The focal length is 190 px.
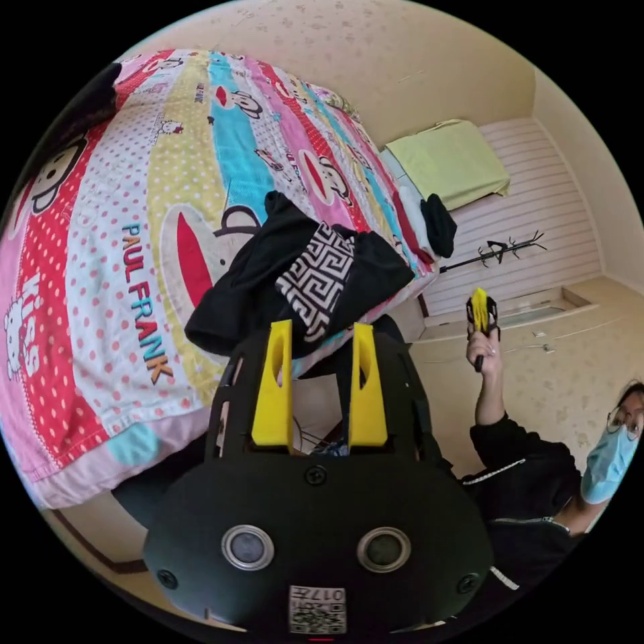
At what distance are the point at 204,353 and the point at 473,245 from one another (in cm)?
250.5

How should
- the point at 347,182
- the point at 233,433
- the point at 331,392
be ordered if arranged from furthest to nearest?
the point at 331,392
the point at 347,182
the point at 233,433

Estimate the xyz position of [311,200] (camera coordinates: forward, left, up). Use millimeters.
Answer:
(344, 27, 267)

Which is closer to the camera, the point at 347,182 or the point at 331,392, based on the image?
the point at 347,182

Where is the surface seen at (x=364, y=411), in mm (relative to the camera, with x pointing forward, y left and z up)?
(71, -16, -33)

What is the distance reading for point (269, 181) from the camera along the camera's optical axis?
0.267 metres

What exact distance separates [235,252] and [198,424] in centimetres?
21.0

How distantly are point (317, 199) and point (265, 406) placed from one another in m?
0.429

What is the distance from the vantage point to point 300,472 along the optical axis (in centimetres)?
4.7

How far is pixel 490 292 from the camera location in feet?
5.519

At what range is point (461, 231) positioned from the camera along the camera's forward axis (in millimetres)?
1651

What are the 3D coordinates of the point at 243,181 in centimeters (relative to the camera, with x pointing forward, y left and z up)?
(23.4, 13.0, 23.6)

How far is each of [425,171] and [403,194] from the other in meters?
1.240

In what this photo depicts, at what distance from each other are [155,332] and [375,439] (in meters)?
0.198

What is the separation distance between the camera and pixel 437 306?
2.250 m

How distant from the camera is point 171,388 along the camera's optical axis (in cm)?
13.8

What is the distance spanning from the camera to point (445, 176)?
124.9cm

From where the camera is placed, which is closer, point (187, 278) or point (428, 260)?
point (187, 278)

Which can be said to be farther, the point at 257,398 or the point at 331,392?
the point at 331,392

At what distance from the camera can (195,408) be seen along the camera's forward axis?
0.152 m

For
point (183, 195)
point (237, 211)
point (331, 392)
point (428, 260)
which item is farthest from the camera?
point (331, 392)

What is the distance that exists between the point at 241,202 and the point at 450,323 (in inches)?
103.37

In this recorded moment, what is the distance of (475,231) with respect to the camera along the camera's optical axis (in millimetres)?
1544
